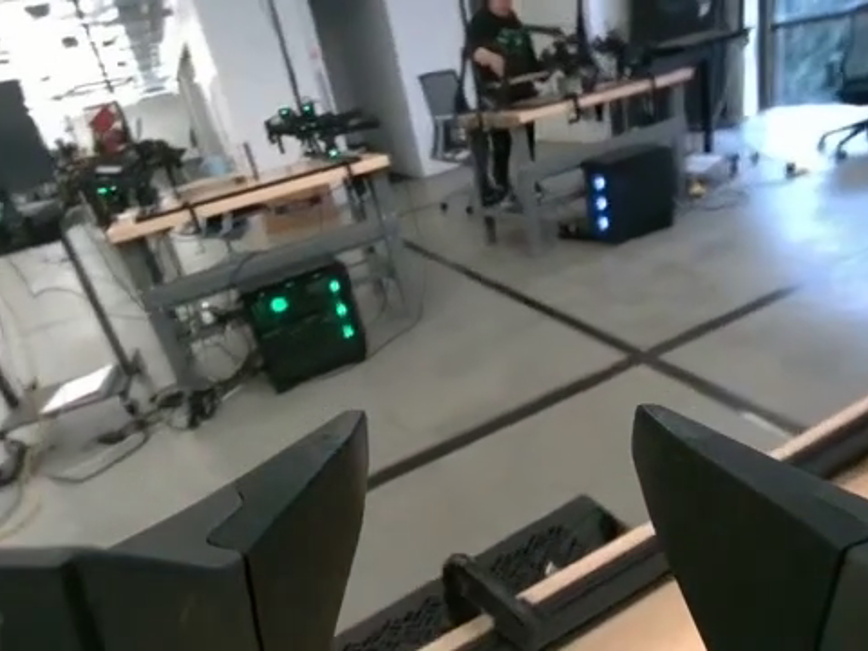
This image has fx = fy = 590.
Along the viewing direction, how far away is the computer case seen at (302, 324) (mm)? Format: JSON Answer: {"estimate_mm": 2602}
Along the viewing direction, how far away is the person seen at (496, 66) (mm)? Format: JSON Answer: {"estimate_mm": 3383}
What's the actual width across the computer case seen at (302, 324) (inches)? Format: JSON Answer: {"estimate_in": 18.0}
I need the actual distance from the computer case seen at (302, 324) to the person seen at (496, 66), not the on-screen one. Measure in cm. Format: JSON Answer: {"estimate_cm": 193.5}
